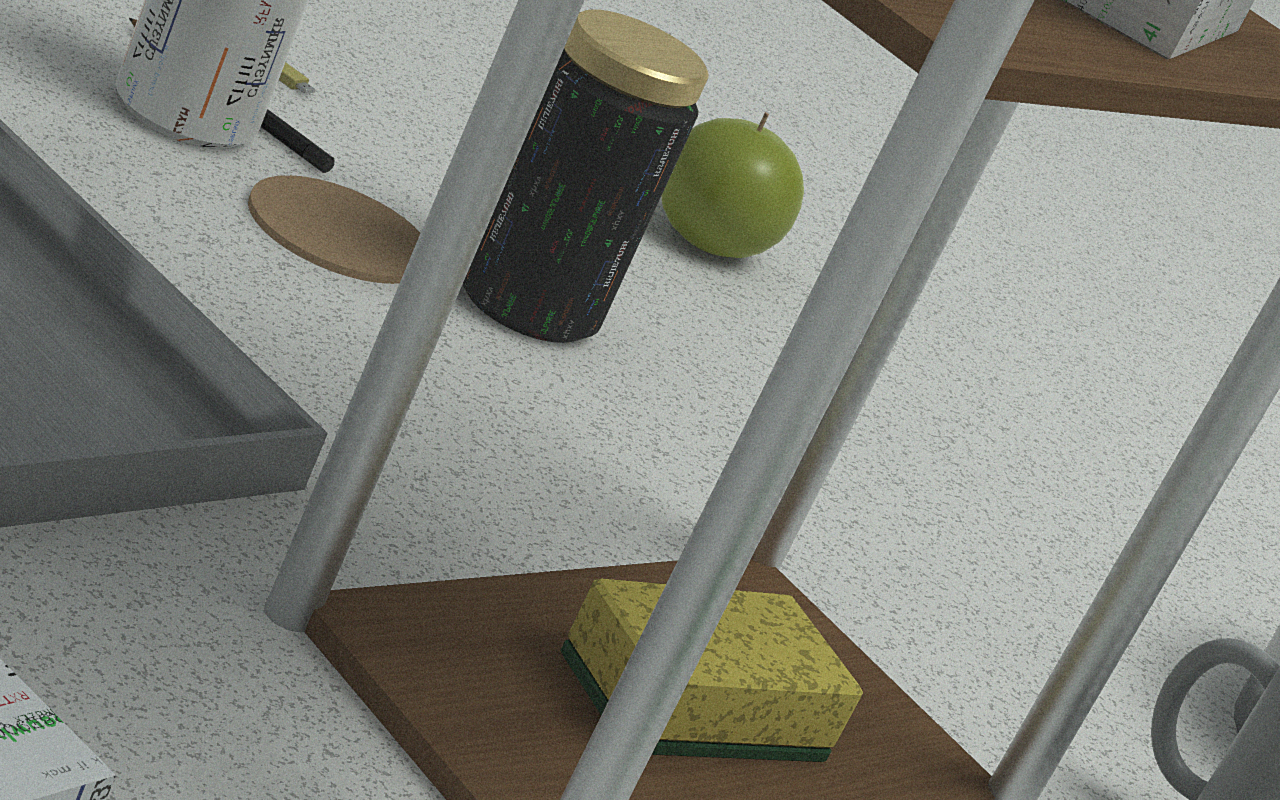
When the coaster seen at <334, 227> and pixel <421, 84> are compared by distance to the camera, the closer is the coaster seen at <334, 227>.
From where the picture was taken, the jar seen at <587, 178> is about 1.19 m away.
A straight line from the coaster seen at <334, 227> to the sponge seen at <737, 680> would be 0.38 m long.
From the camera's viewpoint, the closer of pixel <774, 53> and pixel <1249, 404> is pixel <1249, 404>.
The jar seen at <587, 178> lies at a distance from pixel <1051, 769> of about 0.35 m.
